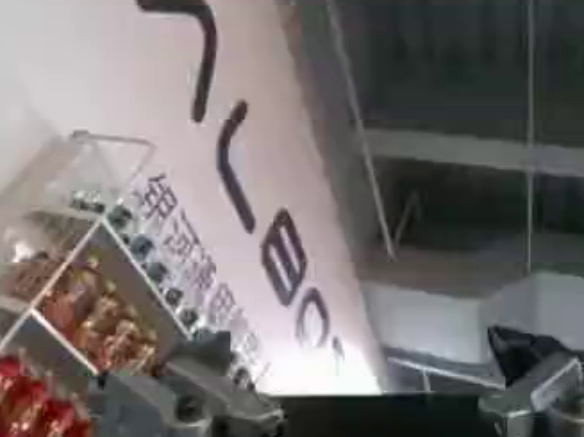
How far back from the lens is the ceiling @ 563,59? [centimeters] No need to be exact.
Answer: 148 cm from the camera.
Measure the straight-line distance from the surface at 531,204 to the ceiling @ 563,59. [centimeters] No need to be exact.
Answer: About 44 cm, straight-line.
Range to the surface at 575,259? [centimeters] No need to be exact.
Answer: Looks like 163 cm.
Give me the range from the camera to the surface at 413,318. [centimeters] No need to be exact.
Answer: Roughly 192 cm from the viewpoint.
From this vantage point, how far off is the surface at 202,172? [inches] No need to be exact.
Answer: Maybe 40 in.
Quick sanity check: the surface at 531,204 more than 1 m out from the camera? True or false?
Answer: True.
